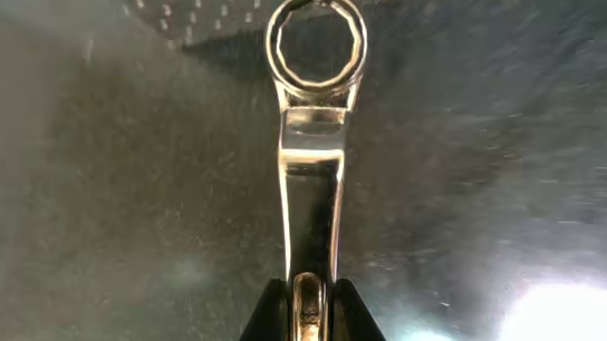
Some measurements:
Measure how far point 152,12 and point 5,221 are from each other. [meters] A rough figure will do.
0.24 m
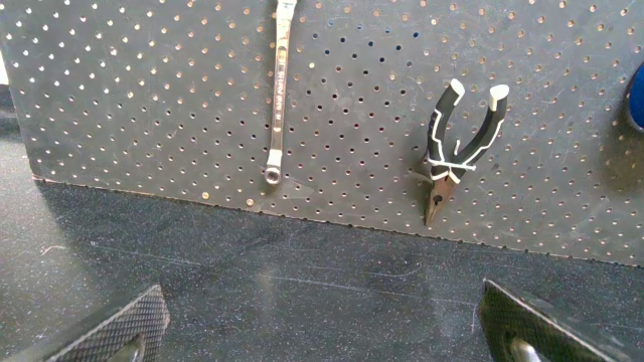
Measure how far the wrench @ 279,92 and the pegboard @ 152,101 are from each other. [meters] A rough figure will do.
0.13 m
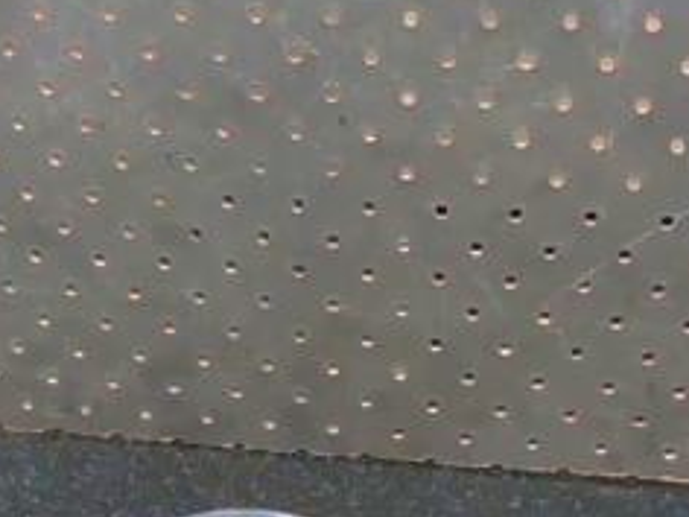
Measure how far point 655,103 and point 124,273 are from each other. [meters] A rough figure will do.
0.20 m
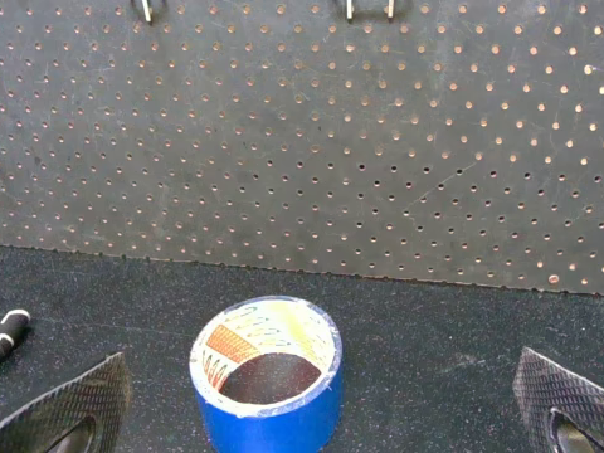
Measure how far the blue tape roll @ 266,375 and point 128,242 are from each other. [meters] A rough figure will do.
0.21 m
